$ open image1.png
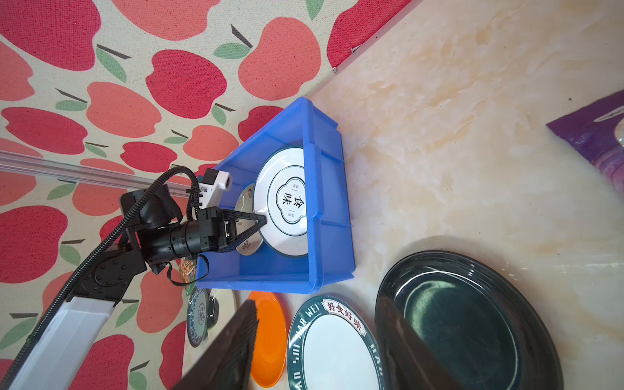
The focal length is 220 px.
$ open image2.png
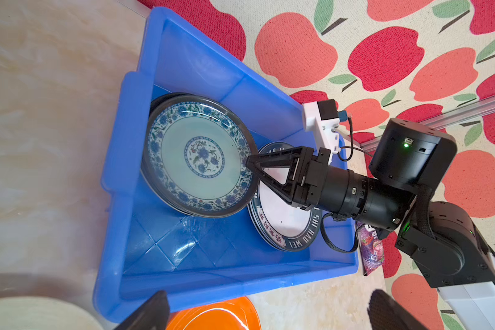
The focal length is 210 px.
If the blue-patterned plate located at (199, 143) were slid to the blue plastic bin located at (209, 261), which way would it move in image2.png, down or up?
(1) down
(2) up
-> 1
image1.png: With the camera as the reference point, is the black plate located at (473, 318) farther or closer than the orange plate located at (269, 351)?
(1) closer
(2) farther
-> 1
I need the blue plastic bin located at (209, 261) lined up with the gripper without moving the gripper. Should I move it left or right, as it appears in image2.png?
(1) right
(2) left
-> 1
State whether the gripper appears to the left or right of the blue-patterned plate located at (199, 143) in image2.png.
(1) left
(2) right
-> 2
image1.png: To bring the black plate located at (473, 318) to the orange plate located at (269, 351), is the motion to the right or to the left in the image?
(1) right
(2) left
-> 2
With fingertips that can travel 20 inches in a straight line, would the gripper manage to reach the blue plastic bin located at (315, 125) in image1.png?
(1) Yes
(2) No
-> 1
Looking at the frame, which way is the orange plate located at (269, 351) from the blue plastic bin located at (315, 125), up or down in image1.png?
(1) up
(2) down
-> 2
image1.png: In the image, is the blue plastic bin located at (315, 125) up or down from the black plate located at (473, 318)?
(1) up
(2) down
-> 1
